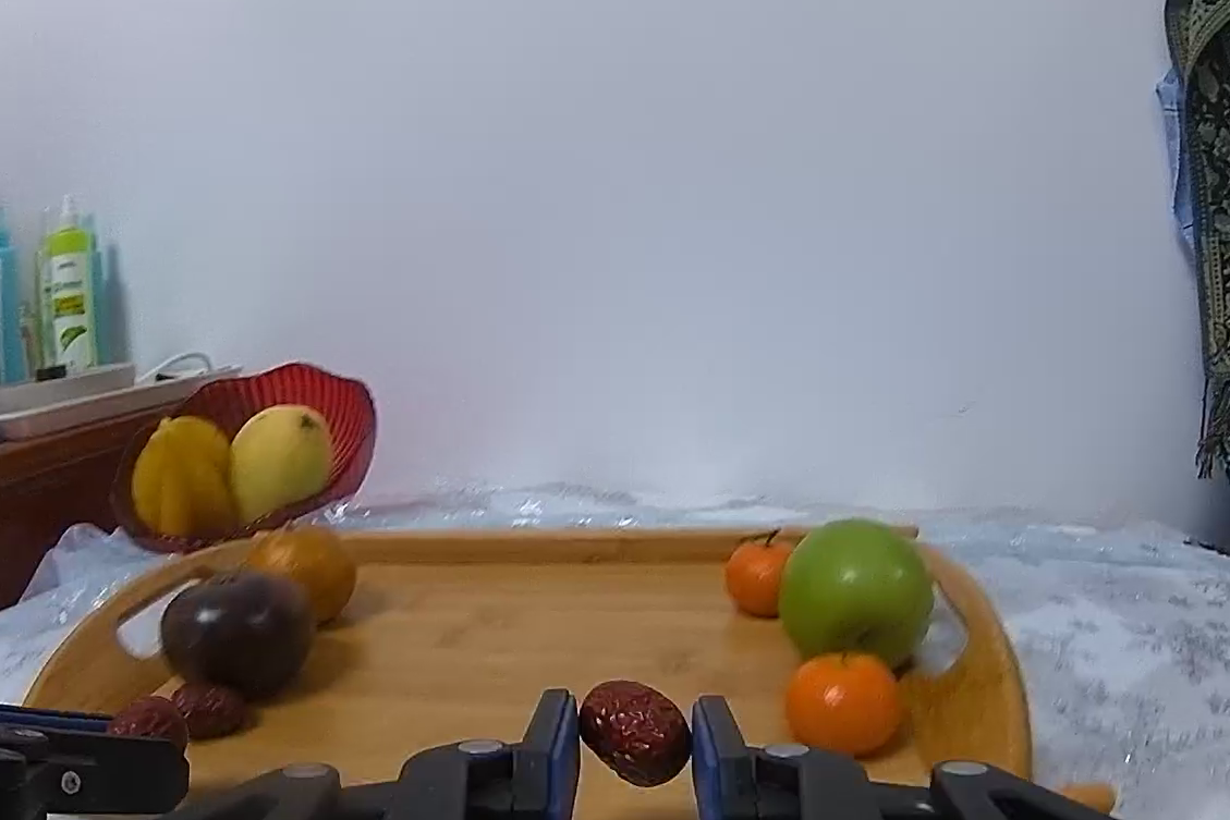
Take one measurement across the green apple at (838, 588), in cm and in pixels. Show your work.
Real span ≈ 5.5 cm
Edge pixels: (782, 582), (934, 600)
Apparent span = √((934 - 782)² + (600 - 582)²) = 153 px
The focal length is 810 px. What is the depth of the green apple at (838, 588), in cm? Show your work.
Distance = focal length × real span / apparent span = 810 × 5.5 / 153 = 29.1 cm
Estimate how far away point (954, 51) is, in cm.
56.6
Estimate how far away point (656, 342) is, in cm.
68.9
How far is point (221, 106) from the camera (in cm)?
70.2
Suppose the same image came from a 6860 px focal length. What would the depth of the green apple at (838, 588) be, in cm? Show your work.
Distance = focal length × real span / apparent span = 6860 × 5.5 / 153 = 246.6 cm
